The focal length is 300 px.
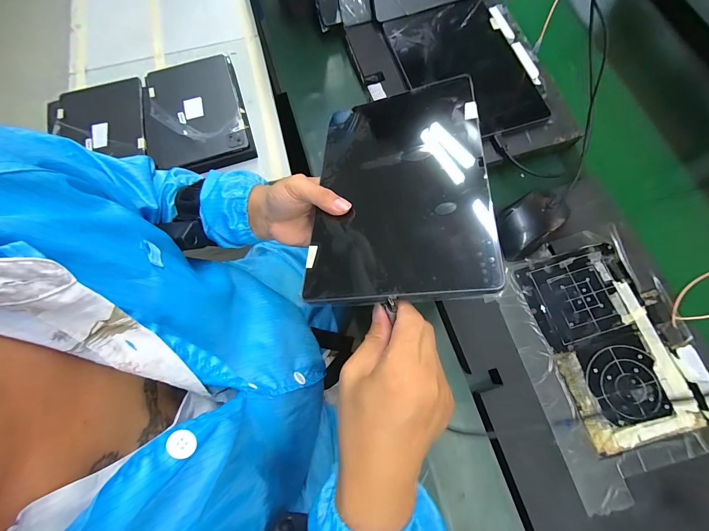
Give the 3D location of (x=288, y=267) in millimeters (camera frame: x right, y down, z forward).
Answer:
(-123, 5, 567)

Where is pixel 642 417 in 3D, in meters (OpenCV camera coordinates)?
(0.305, 0.161, 0.320)

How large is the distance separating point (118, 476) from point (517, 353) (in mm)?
370

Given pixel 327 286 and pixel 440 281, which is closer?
pixel 440 281

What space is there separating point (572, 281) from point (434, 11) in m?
0.469

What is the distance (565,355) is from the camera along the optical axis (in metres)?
0.344

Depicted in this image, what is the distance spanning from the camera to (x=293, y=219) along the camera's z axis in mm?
348

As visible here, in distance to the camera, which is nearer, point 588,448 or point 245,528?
point 245,528

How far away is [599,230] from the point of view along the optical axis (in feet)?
1.247

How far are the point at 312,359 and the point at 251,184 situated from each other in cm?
25.2

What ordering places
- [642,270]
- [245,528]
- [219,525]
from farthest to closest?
[642,270] > [245,528] > [219,525]

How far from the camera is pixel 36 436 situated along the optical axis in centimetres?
16.4

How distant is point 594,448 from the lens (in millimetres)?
317

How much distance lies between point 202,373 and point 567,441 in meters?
0.373

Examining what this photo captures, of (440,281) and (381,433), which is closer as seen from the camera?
(381,433)

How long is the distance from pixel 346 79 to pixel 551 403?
548 mm

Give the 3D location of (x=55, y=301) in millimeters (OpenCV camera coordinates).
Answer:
(-170, 21, 172)

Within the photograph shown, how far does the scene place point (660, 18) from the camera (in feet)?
1.945

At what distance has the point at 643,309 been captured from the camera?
0.352 meters

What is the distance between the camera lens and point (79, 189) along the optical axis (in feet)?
0.792

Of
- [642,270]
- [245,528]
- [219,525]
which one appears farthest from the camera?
[642,270]

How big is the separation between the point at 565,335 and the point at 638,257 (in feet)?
0.459

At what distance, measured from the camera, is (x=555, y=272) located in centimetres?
37.1
